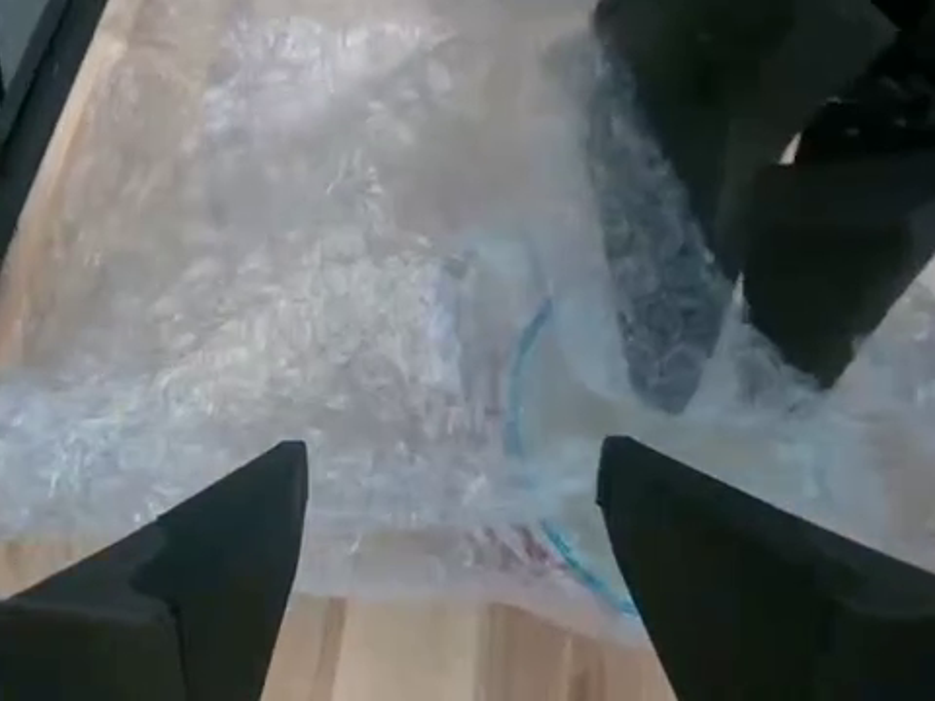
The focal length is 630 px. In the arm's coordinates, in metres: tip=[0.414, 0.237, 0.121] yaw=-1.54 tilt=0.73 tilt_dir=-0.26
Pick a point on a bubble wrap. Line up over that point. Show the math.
Bubble wrap: pixel (365, 234)
Spot straight below the gripper: (334, 517)
Error right in the image ≈ 0.010 m
Error up in the image ≈ 0.116 m
Image right, in the arm's axes = (cos(yaw), sin(yaw)) = (cos(-1.54), sin(-1.54)) = (0.031, -1.000)
Image up, in the arm's axes = (-sin(yaw), cos(yaw)) = (1.000, 0.031)
Move = error right × image right + error up × image up = 0.010 × (0.031, -1.000) + 0.116 × (1.000, 0.031) = (0.116, -0.006) m
Target = tip + move = (0.414, 0.237) + (0.116, -0.006) = (0.530, 0.231) m
Length of the move = √(0.116² + (-0.006)²) = 0.116 m
Already lined up (within 0.02 m)? 0.116 ≥ 0.02, so no
